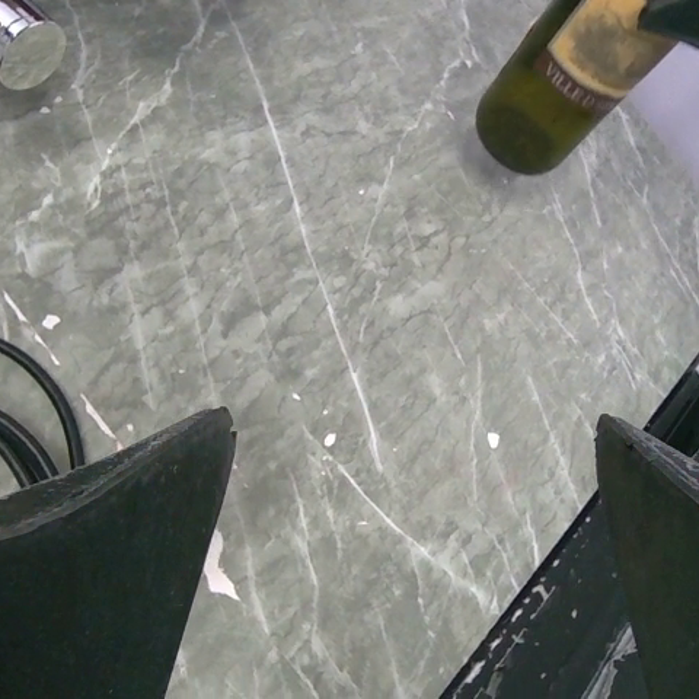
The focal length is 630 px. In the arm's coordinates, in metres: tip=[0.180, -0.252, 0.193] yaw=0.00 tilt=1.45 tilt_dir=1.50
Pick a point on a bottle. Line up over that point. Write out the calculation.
Bottle: at (583, 57)
Spot straight below the gripper: (224, 566)
Error right in the image ≈ 0.117 m
Error up in the image ≈ 0.270 m
Image right, in the arm's axes = (cos(yaw), sin(yaw)) = (cos(0.00), sin(0.00)) = (1.000, 0.000)
Image up, in the arm's axes = (-sin(yaw), cos(yaw)) = (0.000, 1.000)
Move = error right × image right + error up × image up = 0.117 × (1.000, 0.000) + 0.270 × (0.000, 1.000) = (0.117, 0.270) m
Target = tip + move = (0.180, -0.252) + (0.117, 0.270) = (0.297, 0.018) m
Length of the move = √(0.117² + 0.270²) = 0.294 m
Lined up before the move (within 0.02 m)? 0.294 ≥ 0.02, so no
